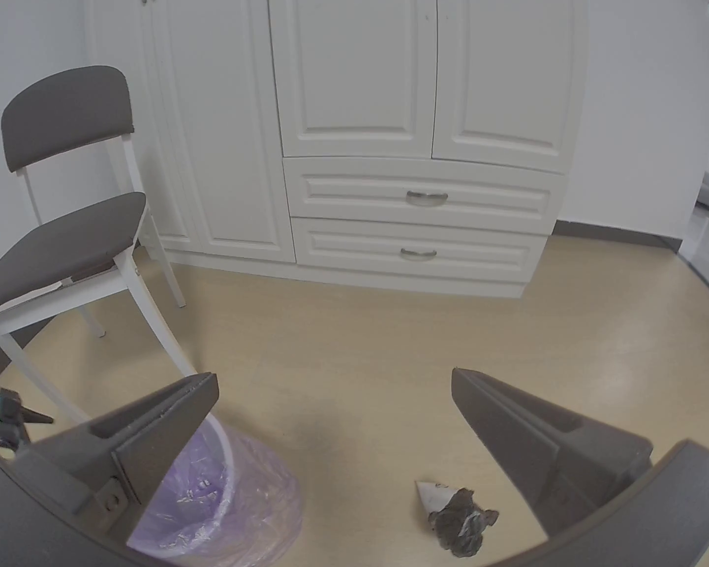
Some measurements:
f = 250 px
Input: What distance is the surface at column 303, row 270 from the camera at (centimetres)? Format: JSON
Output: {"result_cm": 90.0}
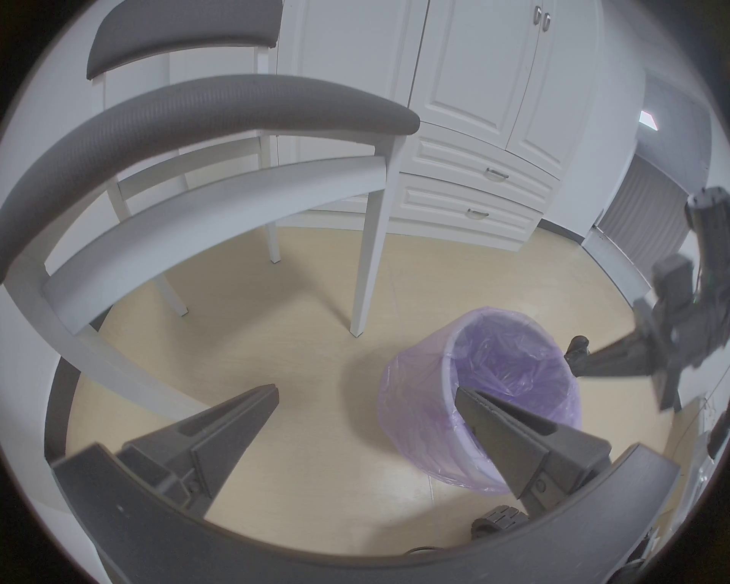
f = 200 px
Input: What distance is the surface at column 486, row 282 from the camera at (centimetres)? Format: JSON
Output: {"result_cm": 69.5}
